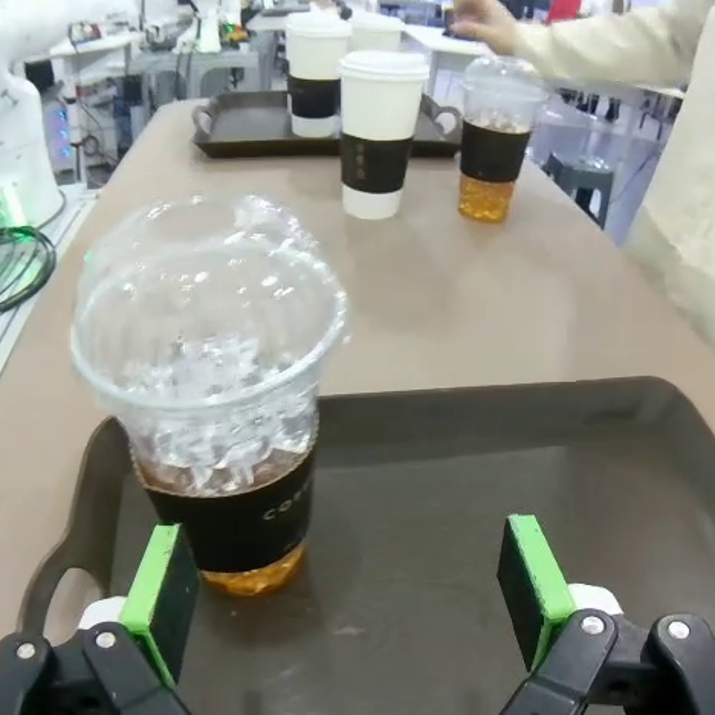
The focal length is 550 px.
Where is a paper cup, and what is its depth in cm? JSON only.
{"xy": [382, 84], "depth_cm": 46.7}
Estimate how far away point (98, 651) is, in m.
0.07
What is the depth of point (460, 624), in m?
0.25
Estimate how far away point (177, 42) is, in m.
2.06
